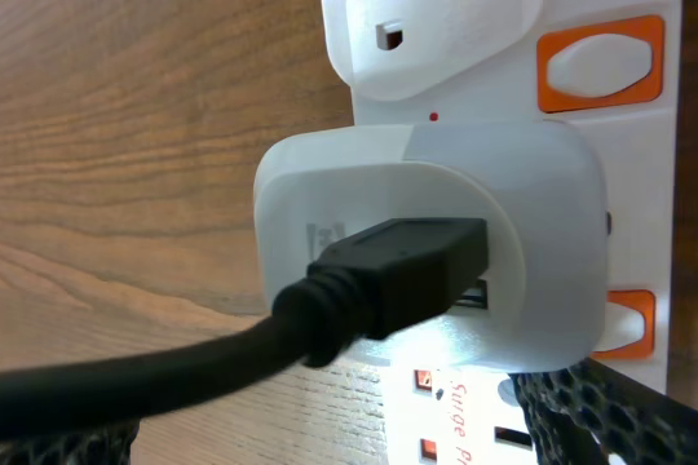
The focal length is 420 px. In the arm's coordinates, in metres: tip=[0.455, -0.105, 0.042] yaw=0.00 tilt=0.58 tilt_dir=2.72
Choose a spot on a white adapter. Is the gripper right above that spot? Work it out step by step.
White adapter: pixel (512, 173)
Where the gripper would land: (395, 307)
Offset right in the image ≈ 0.038 m
Offset up in the image ≈ 0.049 m
Image right, in the arm's axes = (cos(yaw), sin(yaw)) = (cos(0.00), sin(0.00)) = (1.000, 0.000)
Image up, in the arm's axes = (-sin(yaw), cos(yaw)) = (0.000, 1.000)
Move = offset right × image right + offset up × image up = 0.038 × (1.000, 0.000) + 0.049 × (0.000, 1.000) = (0.038, 0.049) m
Goal = tip + move = (0.455, -0.105) + (0.038, 0.049) = (0.493, -0.056) m
Distance to move = √(0.038² + 0.049²) = 0.062 m
Lined up (within 0.02 m)? 0.062 ≥ 0.02, so no
